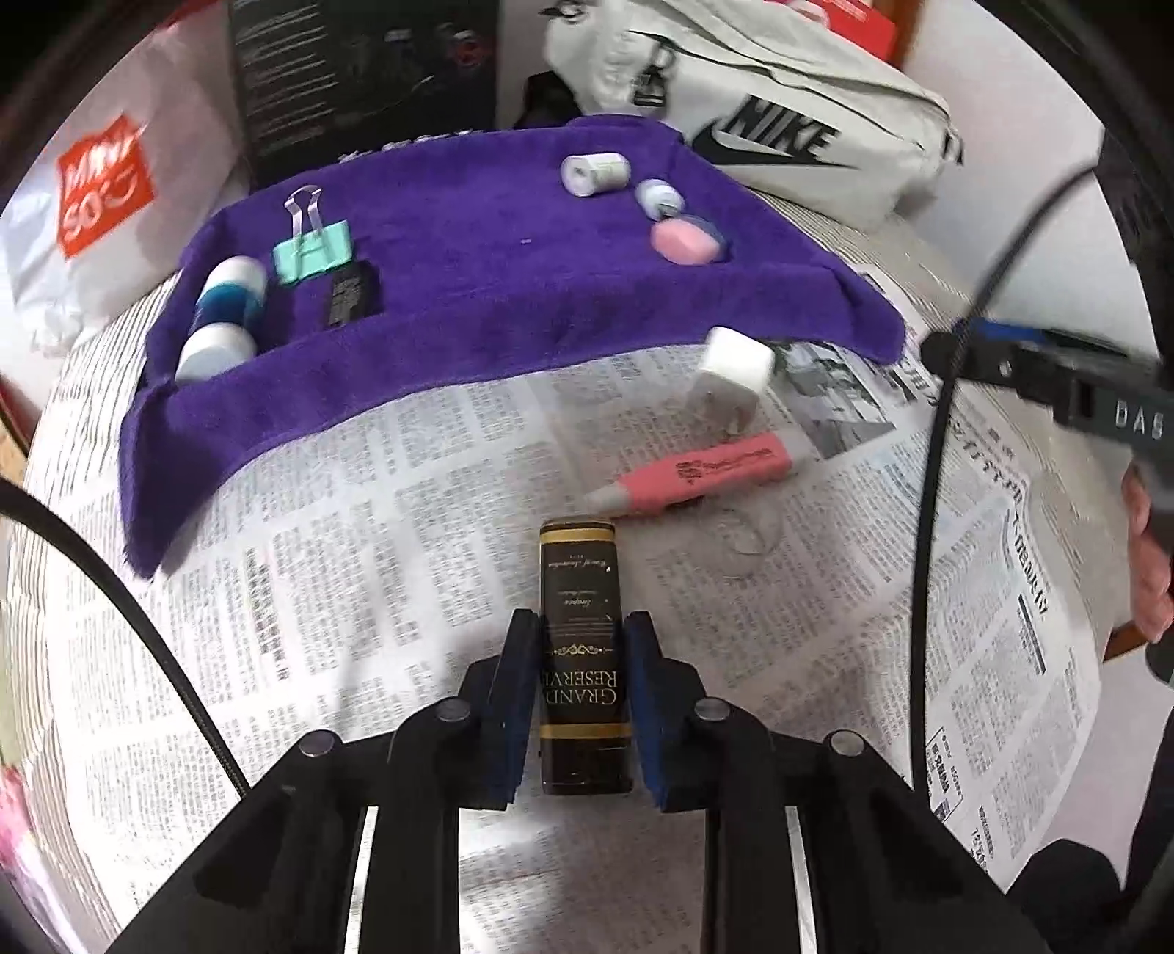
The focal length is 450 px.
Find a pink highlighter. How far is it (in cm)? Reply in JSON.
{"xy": [705, 470], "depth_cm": 14.7}
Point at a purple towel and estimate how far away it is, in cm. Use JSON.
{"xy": [478, 243], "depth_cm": 20.5}
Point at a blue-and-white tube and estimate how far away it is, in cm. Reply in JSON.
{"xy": [221, 316], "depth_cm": 13.2}
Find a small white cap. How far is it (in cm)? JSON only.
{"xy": [659, 197], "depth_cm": 21.5}
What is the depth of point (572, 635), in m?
0.12
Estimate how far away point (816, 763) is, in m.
0.07
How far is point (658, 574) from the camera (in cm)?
14.1
